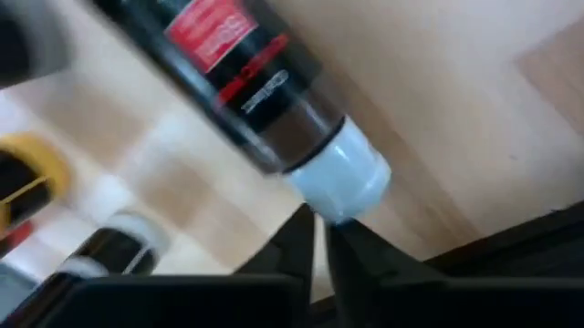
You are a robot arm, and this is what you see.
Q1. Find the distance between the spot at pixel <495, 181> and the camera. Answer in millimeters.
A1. 102 mm

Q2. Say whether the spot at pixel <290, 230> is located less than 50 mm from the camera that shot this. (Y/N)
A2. N

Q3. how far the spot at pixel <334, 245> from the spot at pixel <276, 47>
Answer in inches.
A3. 2.3 in

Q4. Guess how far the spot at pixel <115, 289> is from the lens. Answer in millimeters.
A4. 35 mm

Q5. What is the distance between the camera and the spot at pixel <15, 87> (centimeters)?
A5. 11.8 cm

